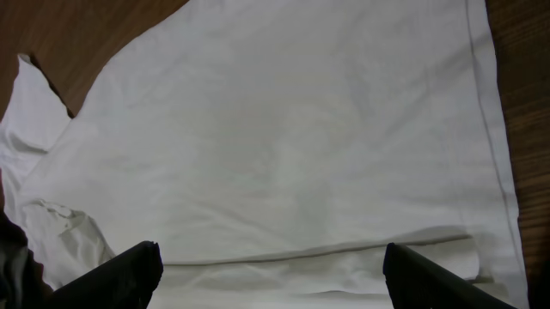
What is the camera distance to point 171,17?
0.818ft

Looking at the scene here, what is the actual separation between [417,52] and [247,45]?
12.5 centimetres

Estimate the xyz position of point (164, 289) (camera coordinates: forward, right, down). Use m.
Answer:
(0.357, -0.139, 0.176)

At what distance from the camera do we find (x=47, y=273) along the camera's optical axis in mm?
514

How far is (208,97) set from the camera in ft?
0.839

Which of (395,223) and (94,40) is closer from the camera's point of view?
(395,223)

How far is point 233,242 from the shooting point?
29.1 centimetres

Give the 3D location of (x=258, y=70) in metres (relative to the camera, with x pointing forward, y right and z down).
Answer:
(0.228, -0.012, -0.068)

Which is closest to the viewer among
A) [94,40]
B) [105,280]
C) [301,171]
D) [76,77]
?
[105,280]

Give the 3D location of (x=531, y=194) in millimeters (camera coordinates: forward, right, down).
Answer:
(172, 161, 25)

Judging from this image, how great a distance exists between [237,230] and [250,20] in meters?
0.195

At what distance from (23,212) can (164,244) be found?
34.0 centimetres

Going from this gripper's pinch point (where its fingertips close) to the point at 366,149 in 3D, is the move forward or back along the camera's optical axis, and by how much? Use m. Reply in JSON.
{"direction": "forward", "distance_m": 0.112}

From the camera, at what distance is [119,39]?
28.4 centimetres

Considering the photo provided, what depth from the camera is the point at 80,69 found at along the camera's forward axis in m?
0.323

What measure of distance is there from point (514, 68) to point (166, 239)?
356mm

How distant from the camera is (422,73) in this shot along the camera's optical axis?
7.03 inches

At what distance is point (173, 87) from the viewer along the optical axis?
0.270m

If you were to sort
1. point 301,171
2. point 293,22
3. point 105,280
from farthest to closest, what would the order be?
point 301,171, point 293,22, point 105,280

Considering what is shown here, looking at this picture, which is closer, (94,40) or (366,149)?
(366,149)

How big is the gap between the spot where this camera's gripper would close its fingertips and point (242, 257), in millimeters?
211

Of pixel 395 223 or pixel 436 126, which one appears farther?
pixel 395 223

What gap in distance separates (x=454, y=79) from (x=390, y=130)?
0.049 meters

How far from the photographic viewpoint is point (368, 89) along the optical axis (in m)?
0.195

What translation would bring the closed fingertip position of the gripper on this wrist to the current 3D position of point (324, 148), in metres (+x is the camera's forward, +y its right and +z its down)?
(0.126, 0.041, -0.039)

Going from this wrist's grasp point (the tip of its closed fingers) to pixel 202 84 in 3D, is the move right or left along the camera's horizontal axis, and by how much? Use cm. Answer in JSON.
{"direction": "left", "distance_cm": 6.4}

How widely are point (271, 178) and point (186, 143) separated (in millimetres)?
98
